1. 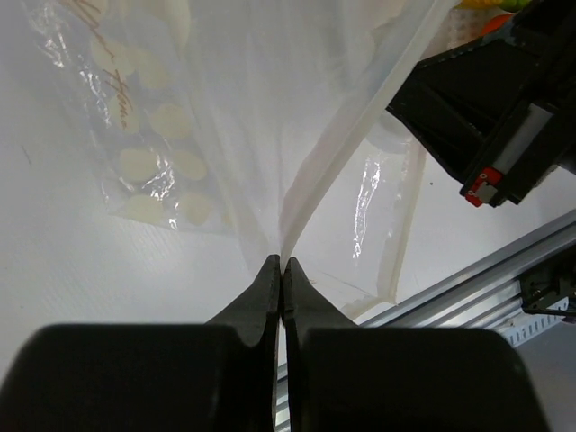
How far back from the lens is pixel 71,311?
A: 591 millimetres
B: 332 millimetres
B
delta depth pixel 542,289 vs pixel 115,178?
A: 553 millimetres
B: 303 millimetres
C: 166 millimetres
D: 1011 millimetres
C
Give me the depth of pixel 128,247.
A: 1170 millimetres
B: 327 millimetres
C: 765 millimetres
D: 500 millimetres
B
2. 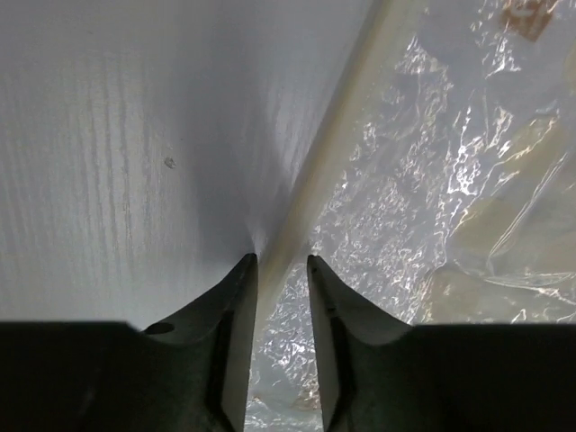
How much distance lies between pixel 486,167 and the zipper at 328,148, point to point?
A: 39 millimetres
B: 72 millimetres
B
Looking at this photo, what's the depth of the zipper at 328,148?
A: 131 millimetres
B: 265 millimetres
A
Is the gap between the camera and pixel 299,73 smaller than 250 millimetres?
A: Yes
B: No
A
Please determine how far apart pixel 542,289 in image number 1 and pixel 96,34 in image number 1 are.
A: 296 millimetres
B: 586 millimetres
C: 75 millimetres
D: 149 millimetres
B
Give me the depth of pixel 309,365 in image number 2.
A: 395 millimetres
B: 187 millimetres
B
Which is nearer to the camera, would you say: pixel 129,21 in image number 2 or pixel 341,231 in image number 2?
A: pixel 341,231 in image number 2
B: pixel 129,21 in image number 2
B
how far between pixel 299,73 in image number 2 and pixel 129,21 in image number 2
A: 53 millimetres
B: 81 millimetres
A
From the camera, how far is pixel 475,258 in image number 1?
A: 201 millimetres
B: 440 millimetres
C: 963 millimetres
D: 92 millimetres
B
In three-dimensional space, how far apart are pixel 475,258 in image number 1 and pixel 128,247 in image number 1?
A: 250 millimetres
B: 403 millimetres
B
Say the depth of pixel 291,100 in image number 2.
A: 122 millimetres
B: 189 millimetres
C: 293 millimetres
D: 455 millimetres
A
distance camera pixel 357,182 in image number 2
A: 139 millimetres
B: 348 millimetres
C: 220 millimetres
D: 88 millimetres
A
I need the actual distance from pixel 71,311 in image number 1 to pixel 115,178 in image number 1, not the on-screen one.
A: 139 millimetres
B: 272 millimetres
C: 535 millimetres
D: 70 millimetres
A
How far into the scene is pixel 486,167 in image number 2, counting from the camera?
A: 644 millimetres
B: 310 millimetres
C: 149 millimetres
C
